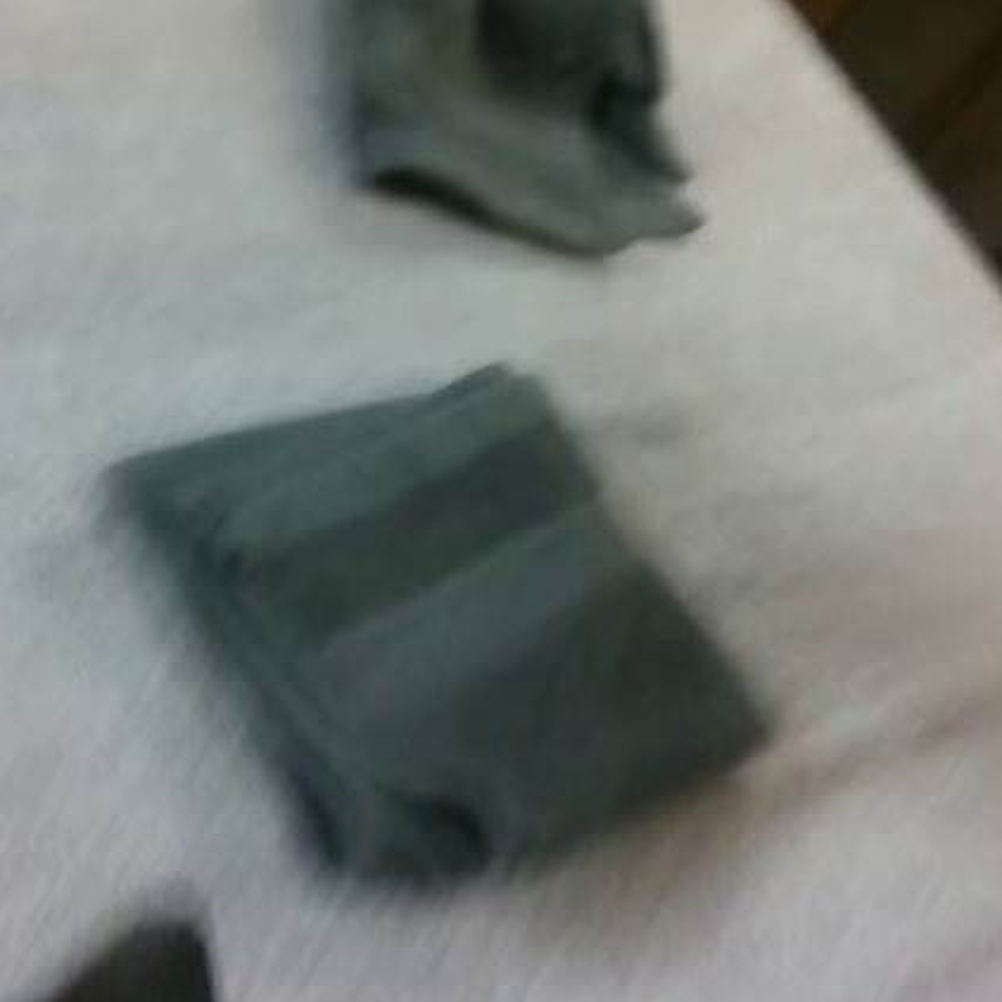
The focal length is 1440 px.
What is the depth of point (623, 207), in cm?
58.6
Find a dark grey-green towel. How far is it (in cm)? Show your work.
Location: (476, 682)
Opposite edges: (333, 413), (571, 841)
Size in the image = sqrt((571 - 333)^2 + (841 - 413)^2) = 490 px
Physical size: about 13.4 cm
Distance = focal length * physical size / size in the image = 1440 * 13.4 / 490 = 39.4 cm
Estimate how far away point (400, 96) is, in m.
0.53
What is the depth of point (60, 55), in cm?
49.4
